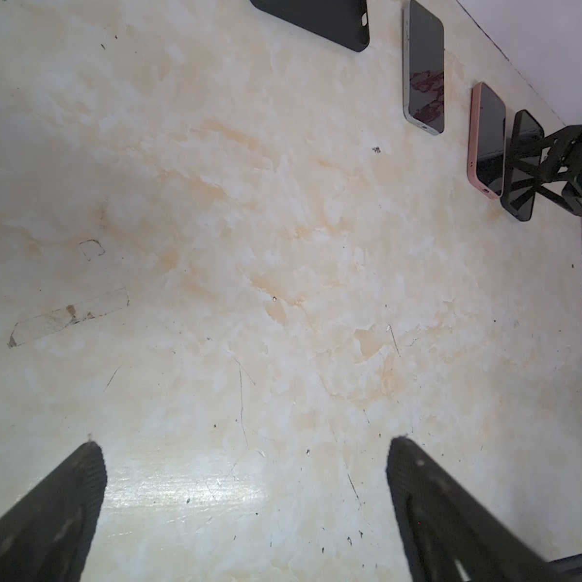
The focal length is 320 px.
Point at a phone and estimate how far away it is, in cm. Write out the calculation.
Pixel: (489, 110)
Edges: (484, 193), (490, 89)
Size in the image = √((490 - 484)² + (193 - 89)²) = 104 px
True size ≈ 15.2 cm
Depth = focal length × true size / size in the image = 320 × 15.2 / 104 = 46.8 cm
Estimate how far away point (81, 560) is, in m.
0.08
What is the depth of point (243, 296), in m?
0.26
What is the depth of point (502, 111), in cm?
48.3
